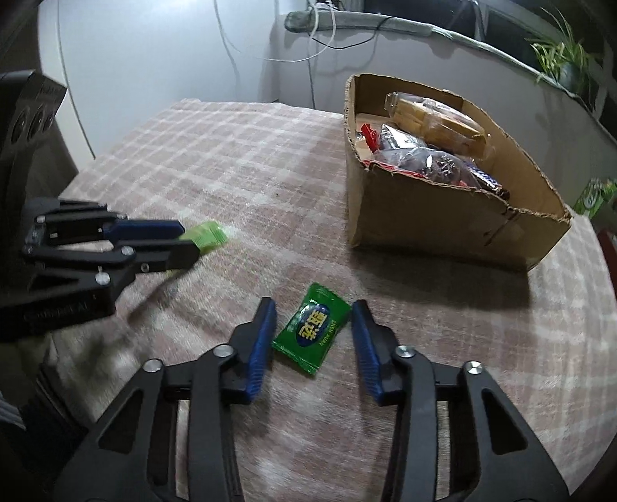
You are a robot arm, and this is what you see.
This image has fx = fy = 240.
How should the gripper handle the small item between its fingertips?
Close the fingers gently on its sides so the wrapper and contents aren't crushed.
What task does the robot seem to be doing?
It seems to be picking up small packets from the table, perhaps to put them in the box.
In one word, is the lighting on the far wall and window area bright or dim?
Dim
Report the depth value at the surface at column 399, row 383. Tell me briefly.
Approximately 2.6 inches.
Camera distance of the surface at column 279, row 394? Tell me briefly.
Its depth is about 3.8 inches.
